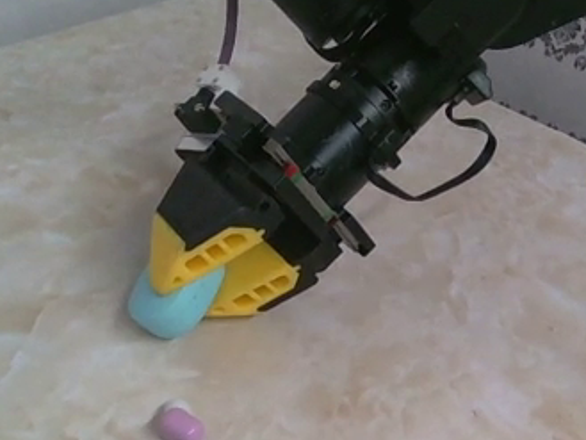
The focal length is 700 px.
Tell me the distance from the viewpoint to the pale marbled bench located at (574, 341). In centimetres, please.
43.3 cm
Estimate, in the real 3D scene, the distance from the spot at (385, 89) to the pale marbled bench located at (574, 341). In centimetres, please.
21.0 cm
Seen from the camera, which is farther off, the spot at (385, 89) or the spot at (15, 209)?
the spot at (15, 209)
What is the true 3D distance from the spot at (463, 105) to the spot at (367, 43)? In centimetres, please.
33.9 cm
